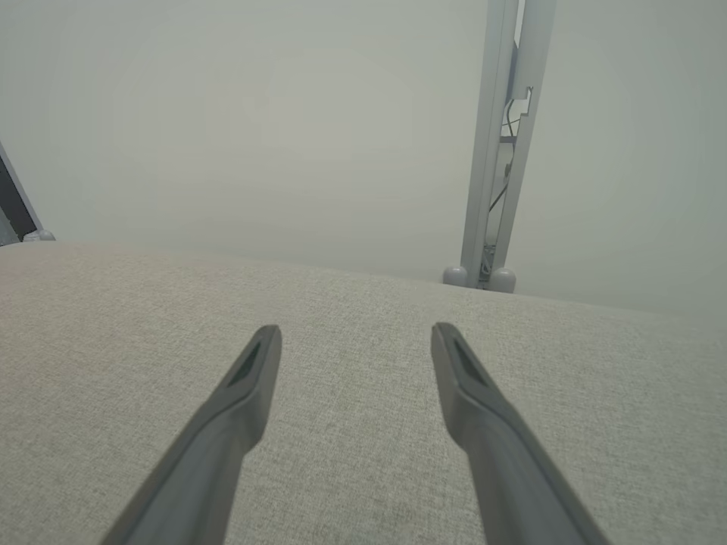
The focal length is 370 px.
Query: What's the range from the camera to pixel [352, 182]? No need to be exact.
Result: 61 centimeters
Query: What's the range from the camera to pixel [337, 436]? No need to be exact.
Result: 19 centimeters
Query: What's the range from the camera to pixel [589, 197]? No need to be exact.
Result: 53 centimeters
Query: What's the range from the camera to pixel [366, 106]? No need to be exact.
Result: 56 centimeters
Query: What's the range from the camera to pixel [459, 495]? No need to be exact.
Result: 16 centimeters
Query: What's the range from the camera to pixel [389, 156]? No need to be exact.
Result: 58 centimeters
